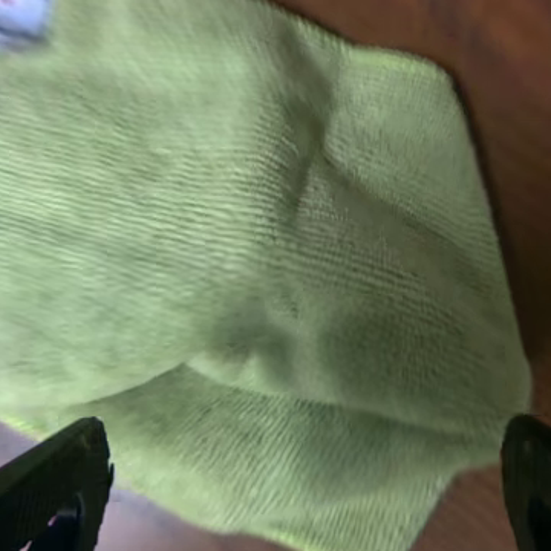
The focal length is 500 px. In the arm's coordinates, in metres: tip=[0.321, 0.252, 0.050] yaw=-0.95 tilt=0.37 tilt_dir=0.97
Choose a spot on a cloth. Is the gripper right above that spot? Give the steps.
Cloth: pixel (158, 238)
Where the gripper would land: (321, 382)
Offset right in the image ≈ -0.046 m
Offset up in the image ≈ 0.042 m
Image right, in the arm's axes = (cos(yaw), sin(yaw)) = (cos(-0.95), sin(-0.95)) = (0.582, -0.813)
Image up, in the arm's axes = (-sin(yaw), cos(yaw)) = (0.813, 0.582)
Move = offset right × image right + offset up × image up = -0.046 × (0.582, -0.813) + 0.042 × (0.813, 0.582) = (0.007, 0.062) m
New position = tip + move = (0.321, 0.252) + (0.007, 0.062) = (0.328, 0.314) m
Length of the move = √(0.007² + 0.062²) = 0.062 m
Lined up (within 0.02 m)? 0.062 ≥ 0.02, so no
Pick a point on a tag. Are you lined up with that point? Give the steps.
Tag: pixel (2, 29)
Where the gripper would land: (321, 382)
Offset right in the image ≈ -0.101 m
Offset up in the image ≈ 0.107 m
Image right, in the arm's axes = (cos(yaw), sin(yaw)) = (cos(-0.95), sin(-0.95)) = (0.582, -0.813)
Image up, in the arm's axes = (-sin(yaw), cos(yaw)) = (0.813, 0.582)
Move = offset right × image right + offset up × image up = -0.101 × (0.582, -0.813) + 0.107 × (0.813, 0.582) = (0.028, 0.144) m
New position = tip + move = (0.321, 0.252) + (0.028, 0.144) = (0.349, 0.396) m
Length of the move = √(0.028² + 0.144²) = 0.147 m
Lined up (within 0.02 m)? 0.147 ≥ 0.02, so no
